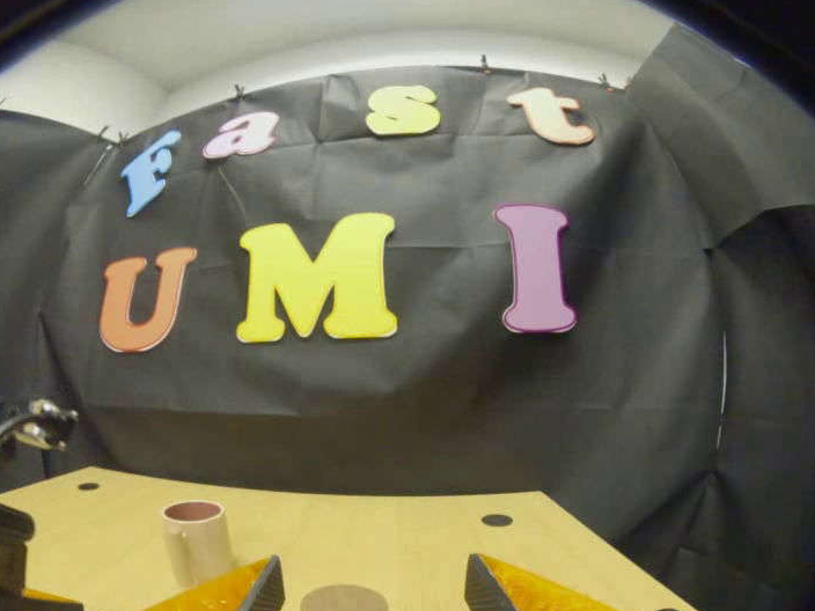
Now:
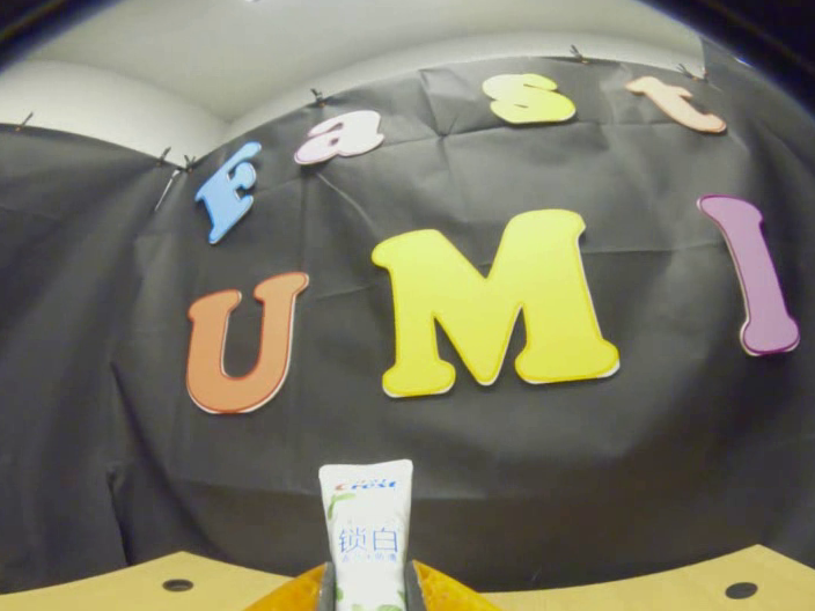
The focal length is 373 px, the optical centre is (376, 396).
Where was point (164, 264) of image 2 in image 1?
[89, 230]
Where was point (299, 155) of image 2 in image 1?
[207, 149]
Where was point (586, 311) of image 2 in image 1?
[378, 290]
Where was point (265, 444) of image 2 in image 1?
[154, 373]
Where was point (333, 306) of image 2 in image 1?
[210, 274]
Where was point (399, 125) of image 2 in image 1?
[290, 129]
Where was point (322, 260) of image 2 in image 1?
[207, 239]
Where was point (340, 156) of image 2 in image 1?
[237, 154]
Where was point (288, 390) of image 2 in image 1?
[173, 335]
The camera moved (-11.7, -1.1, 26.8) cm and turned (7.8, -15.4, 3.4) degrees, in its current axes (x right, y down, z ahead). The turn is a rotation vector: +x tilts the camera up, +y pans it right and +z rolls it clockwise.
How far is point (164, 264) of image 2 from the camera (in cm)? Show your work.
In image 1: (89, 230)
Lens distortion: too large to triangulate
Depth: about 93.0 cm
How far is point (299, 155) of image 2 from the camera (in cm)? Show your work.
In image 1: (207, 149)
Lens distortion: too large to triangulate
Depth: about 78.6 cm
